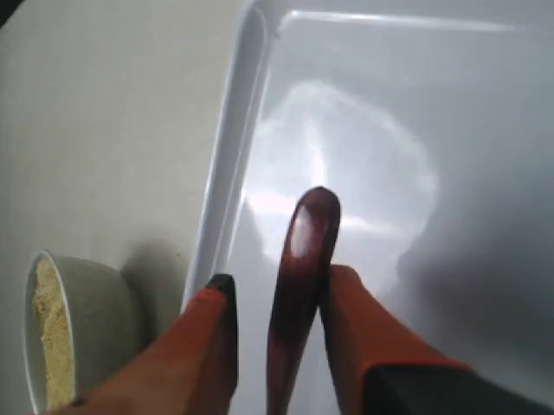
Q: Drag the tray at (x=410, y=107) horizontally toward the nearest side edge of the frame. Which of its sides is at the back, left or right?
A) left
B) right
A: A
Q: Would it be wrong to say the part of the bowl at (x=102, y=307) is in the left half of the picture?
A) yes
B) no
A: B
